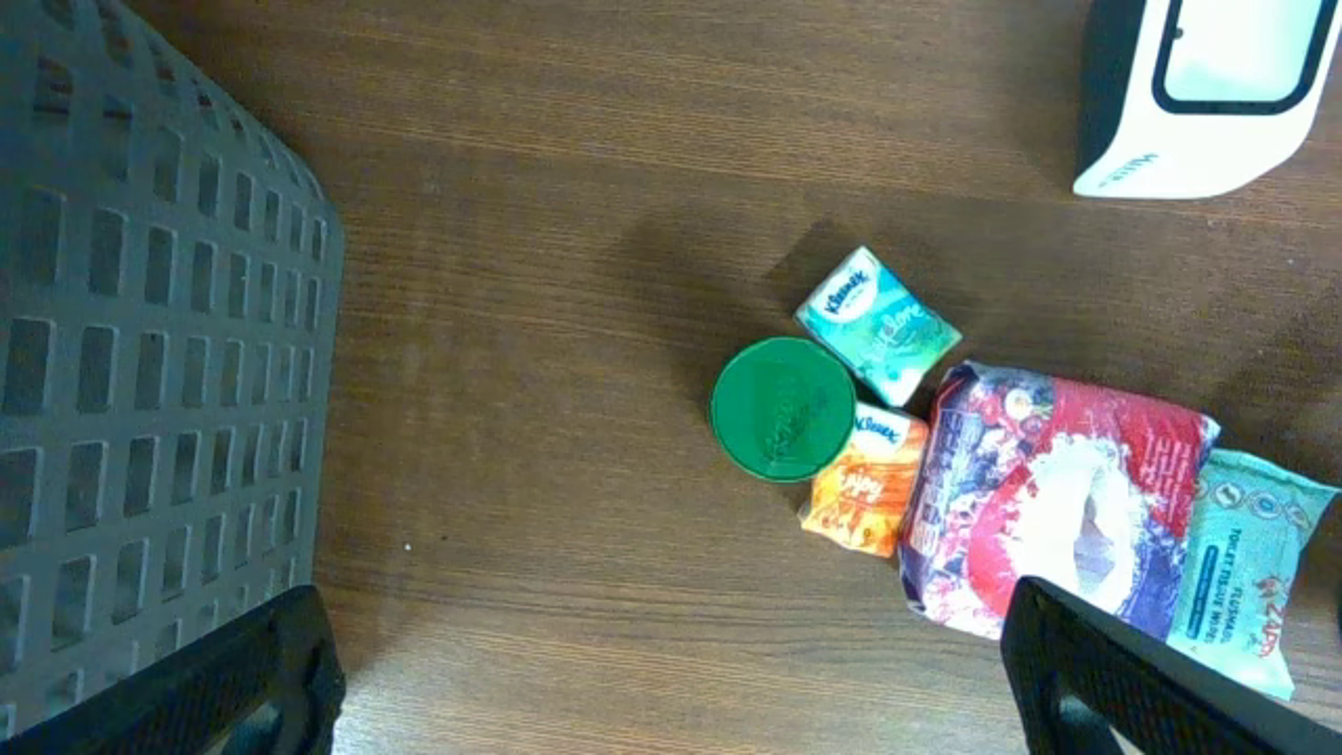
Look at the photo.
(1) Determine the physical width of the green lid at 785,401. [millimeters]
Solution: The real-world width of the green lid at 785,401 is close to 64mm.
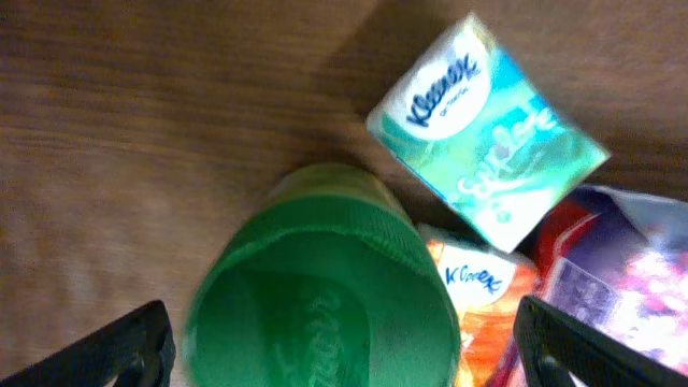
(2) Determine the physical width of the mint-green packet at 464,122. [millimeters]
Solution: The real-world width of the mint-green packet at 464,122 is close to 49mm.
